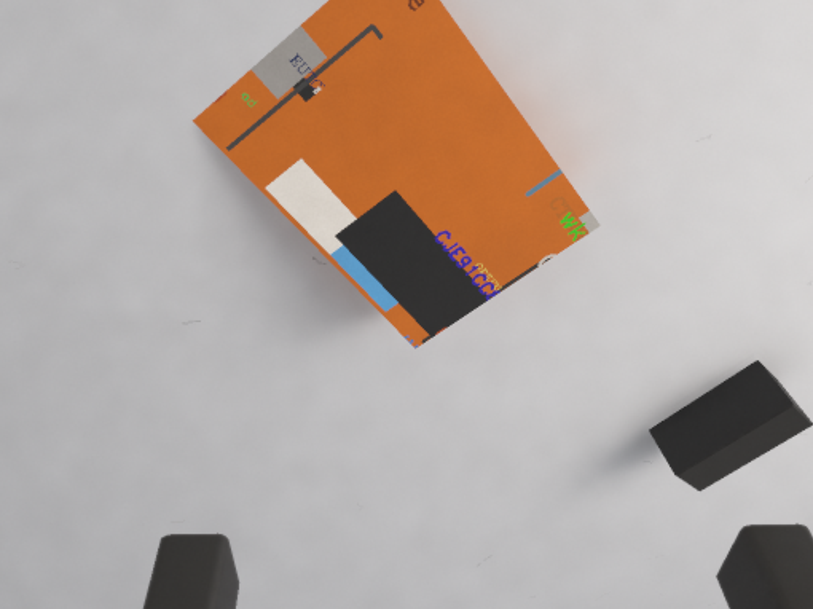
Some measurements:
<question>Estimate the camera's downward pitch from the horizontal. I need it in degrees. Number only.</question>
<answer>46</answer>
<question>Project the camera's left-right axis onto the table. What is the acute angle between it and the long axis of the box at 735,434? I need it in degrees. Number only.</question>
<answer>43</answer>
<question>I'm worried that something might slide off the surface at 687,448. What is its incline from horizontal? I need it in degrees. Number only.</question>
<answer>90</answer>
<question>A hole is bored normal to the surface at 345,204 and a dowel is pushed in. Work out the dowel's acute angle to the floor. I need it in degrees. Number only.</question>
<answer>78</answer>
